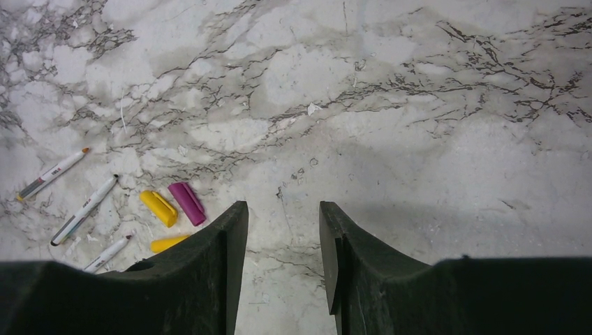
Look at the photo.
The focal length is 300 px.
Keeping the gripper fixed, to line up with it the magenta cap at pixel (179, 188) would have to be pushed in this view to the right.
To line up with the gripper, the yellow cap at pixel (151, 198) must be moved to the right in this image.
